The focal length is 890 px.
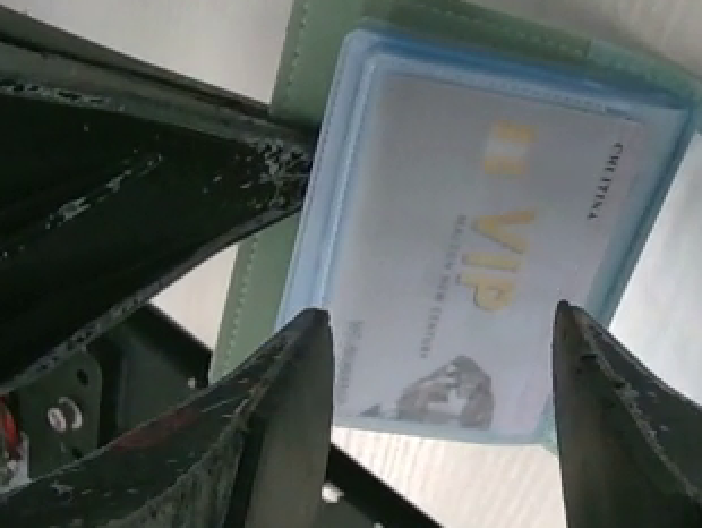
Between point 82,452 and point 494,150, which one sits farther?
point 82,452

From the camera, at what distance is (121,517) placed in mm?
70

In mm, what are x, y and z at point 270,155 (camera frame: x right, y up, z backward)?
(-16, 22, -179)

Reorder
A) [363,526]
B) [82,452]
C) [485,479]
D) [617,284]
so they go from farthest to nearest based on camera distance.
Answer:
[82,452] > [363,526] > [485,479] > [617,284]

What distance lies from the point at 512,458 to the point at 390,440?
0.135ft

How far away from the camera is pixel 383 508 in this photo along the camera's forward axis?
280 millimetres

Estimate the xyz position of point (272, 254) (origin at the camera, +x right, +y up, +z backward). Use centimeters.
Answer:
(-1.6, 0.2, -19.7)

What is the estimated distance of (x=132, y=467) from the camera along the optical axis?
0.283ft

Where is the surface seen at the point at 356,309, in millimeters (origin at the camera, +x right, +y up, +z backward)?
(2, -10, -193)

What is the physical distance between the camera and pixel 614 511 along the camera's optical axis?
9.3cm

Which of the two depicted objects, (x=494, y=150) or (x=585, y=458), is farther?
(x=494, y=150)

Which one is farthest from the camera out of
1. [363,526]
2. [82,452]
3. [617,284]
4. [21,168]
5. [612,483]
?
[82,452]

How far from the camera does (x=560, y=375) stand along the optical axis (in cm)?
13.6

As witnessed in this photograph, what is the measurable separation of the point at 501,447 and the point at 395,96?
117 mm

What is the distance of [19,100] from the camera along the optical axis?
15.5 centimetres

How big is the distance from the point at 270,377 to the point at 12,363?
8.0cm

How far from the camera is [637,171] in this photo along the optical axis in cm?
16.9

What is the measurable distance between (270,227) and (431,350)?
1.76 inches

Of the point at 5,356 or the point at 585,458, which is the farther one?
the point at 5,356

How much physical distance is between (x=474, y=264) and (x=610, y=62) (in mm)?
50

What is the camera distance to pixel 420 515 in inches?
10.65

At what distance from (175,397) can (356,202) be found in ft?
0.56

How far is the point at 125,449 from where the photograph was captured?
0.09 m
